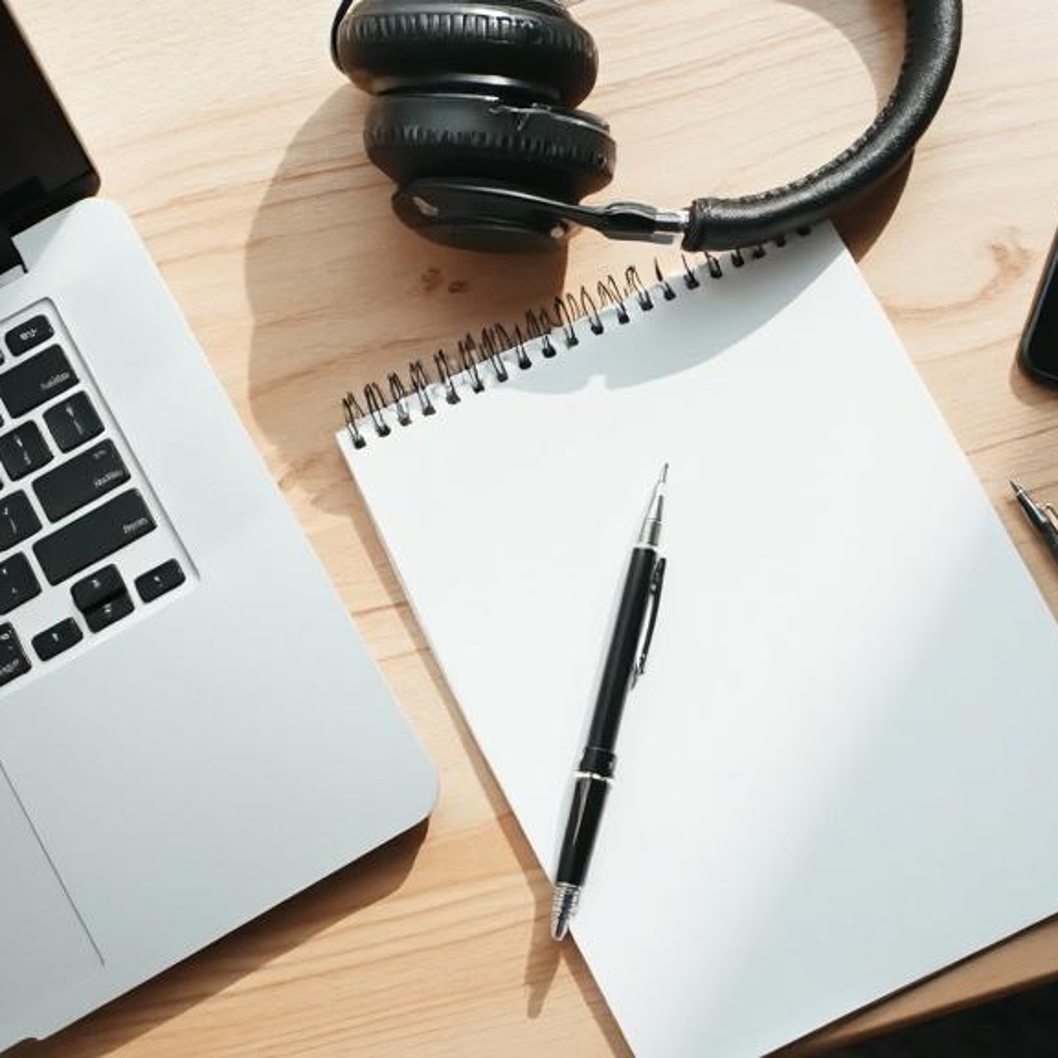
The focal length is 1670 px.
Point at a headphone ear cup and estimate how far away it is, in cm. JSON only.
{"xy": [491, 144], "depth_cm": 50.0}
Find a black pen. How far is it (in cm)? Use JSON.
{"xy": [612, 711], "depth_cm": 51.8}
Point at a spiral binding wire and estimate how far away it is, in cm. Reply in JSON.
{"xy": [528, 342], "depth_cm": 54.7}
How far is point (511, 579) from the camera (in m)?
0.534
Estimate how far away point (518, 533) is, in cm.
53.6
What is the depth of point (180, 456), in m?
0.511
